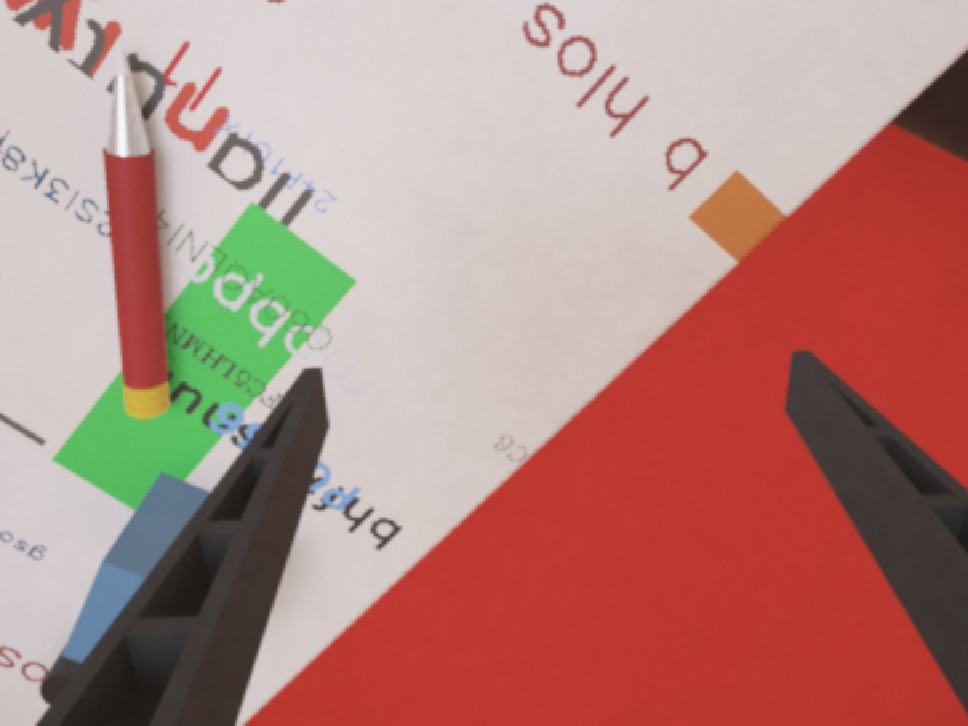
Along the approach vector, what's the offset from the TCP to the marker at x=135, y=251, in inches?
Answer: Something like 2.9 inches.
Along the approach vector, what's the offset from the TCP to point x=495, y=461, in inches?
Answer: Something like 3.3 inches.
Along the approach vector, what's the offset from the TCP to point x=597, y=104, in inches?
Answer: Something like 3.2 inches.
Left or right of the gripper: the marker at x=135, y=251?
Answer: Left, judging by the image.
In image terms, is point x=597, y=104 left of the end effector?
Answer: no
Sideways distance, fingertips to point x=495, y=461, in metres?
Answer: From here, 0.012 metres left.
